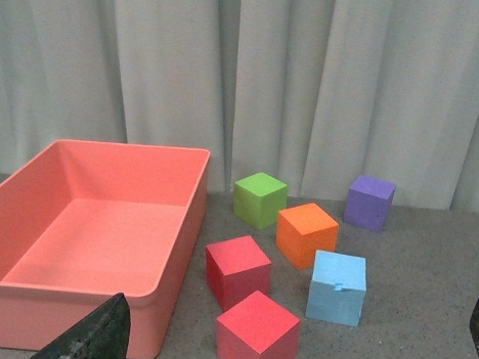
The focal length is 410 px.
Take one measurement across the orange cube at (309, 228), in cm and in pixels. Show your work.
Physical span ≈ 8.6 cm
Opposite edges: (279, 249), (329, 216)
Apparent span = √((329 − 279)² + (249 − 216)²) = 60 px
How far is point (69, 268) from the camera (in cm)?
53.2
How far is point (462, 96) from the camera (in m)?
0.606
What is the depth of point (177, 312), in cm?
48.0
